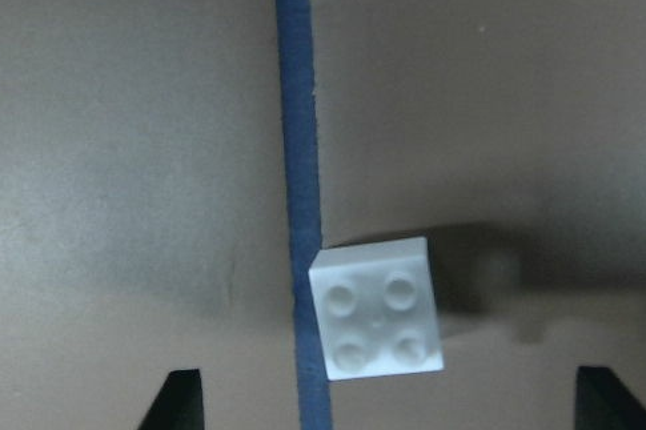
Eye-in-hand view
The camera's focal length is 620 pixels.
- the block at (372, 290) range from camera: 166 mm
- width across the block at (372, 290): 32 mm
